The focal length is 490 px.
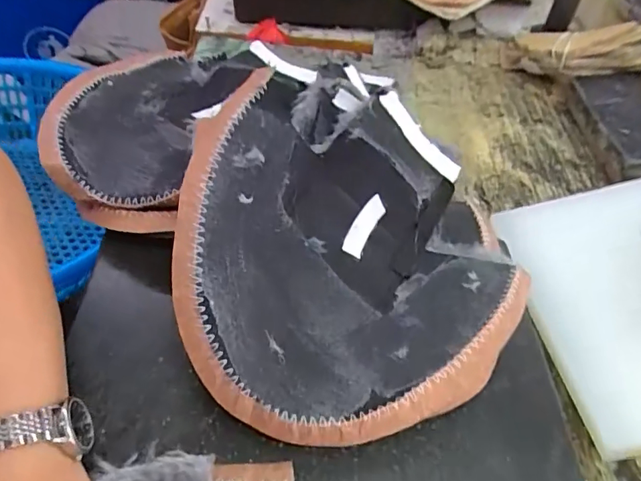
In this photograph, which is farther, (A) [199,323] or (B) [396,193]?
(B) [396,193]

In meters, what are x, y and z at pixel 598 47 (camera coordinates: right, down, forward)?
(0.310, -0.216, 0.565)

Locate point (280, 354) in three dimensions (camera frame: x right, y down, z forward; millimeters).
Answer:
(-22, 63, 271)

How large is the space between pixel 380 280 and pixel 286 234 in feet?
0.22

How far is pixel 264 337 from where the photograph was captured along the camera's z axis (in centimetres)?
27.3

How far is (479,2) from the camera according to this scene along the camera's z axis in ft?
2.13

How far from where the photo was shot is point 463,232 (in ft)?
1.21

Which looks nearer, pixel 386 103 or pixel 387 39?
pixel 386 103

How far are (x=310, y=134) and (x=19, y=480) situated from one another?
0.838ft

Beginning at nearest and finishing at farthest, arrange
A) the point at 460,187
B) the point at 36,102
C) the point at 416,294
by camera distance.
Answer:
the point at 416,294 < the point at 460,187 < the point at 36,102

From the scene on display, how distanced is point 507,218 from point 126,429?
332 millimetres

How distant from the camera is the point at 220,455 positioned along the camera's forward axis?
0.872ft

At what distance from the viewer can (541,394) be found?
31.5 centimetres

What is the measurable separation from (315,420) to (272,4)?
0.69 metres

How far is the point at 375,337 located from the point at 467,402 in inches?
2.69

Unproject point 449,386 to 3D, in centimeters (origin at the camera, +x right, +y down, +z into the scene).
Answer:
(7.2, 8.3, 28.1)

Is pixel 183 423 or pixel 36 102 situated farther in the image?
pixel 36 102

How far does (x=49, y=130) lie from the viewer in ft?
1.14

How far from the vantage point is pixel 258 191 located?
0.31 meters

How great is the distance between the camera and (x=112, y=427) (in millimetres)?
266

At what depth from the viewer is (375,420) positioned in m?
0.27

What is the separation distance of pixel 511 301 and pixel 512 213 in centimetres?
12.4

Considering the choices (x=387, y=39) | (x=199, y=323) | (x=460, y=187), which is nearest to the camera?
(x=199, y=323)
